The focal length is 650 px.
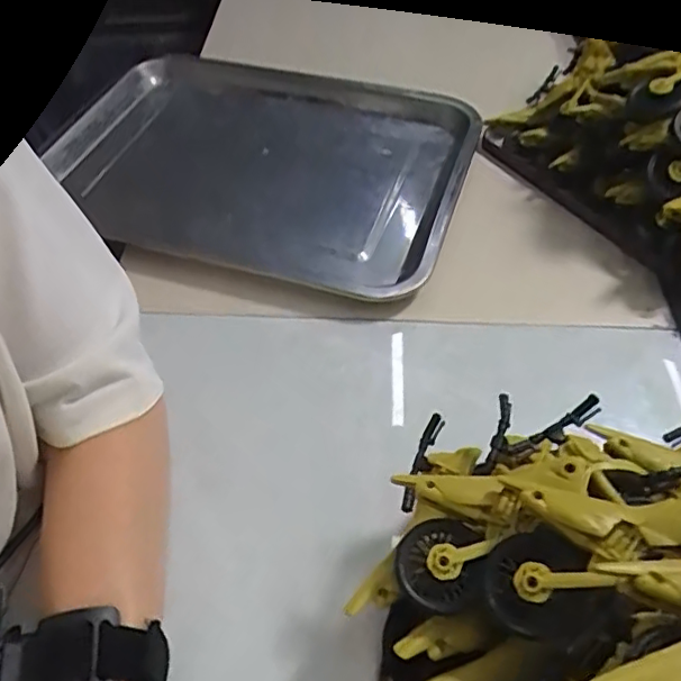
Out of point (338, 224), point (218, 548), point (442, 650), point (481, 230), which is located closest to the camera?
point (442, 650)

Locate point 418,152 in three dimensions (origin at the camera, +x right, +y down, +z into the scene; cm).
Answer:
(6.7, -16.1, 55.3)

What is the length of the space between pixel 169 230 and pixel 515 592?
34.4cm

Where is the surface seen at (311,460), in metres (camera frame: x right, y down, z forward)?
(-0.017, 0.071, 0.384)

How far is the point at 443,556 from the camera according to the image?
0.266 metres

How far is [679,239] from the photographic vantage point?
414 mm

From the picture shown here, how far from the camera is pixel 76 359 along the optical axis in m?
0.302

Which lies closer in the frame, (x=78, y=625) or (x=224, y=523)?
(x=78, y=625)

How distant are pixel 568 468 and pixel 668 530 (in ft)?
0.152

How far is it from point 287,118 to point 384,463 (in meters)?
0.337

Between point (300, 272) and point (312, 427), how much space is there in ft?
0.405

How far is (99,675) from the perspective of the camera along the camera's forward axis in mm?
260

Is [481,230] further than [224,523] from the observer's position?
Yes

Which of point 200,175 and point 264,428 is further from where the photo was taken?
point 200,175

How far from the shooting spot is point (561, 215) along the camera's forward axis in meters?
0.505

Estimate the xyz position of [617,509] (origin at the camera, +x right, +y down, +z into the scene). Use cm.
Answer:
(10.8, 6.6, 25.2)

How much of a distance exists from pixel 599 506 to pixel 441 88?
17.59 inches

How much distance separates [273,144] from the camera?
1.821 ft

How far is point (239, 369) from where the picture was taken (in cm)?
42.3

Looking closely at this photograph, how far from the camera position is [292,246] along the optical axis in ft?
1.595

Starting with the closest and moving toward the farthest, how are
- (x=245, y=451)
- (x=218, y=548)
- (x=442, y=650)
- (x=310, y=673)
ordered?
(x=442, y=650) < (x=310, y=673) < (x=218, y=548) < (x=245, y=451)

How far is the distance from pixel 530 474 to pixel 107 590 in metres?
0.198

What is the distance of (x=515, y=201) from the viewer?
521 mm
